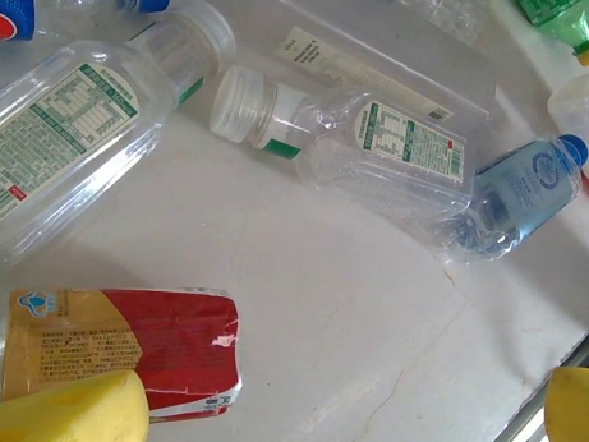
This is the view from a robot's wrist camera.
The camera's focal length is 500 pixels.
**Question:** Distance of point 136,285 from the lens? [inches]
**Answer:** Estimated at 10.5 inches.

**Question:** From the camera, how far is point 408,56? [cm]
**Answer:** The depth is 31.5 centimeters.

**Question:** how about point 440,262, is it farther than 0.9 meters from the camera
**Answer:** no

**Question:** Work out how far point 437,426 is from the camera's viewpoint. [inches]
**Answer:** Somewhere near 13.2 inches.

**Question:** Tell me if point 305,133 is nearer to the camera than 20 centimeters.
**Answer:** no

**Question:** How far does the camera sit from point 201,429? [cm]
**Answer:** 26.8 centimeters or so.

